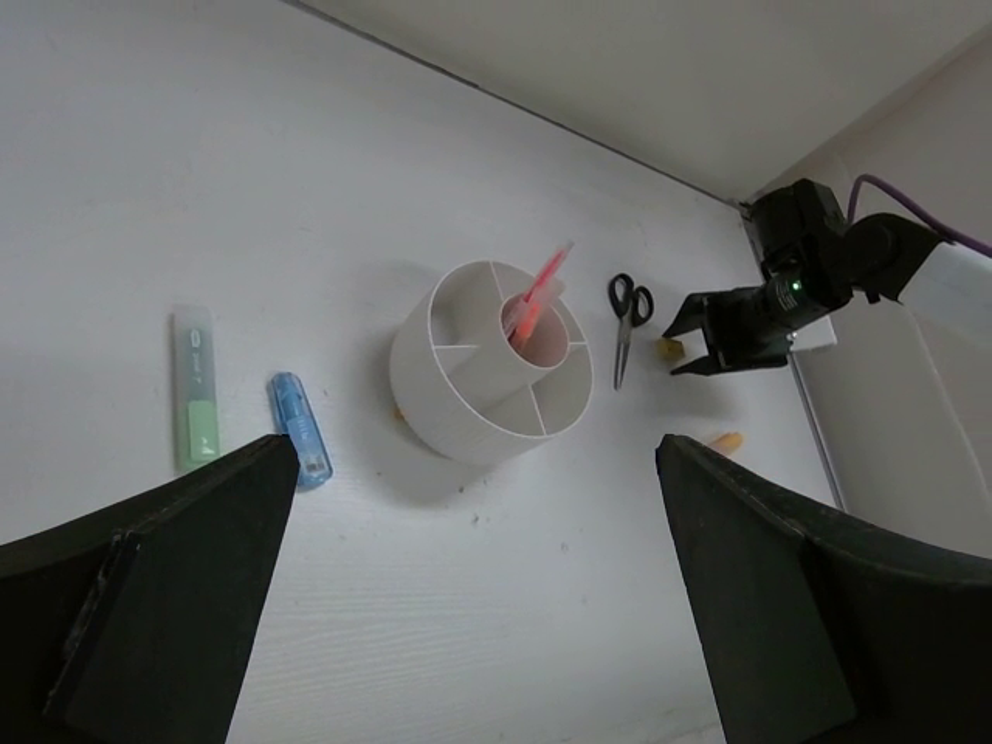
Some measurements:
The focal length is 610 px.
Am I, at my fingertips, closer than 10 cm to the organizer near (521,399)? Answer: No
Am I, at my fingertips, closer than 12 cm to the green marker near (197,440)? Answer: No
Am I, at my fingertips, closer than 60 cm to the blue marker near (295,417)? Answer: Yes
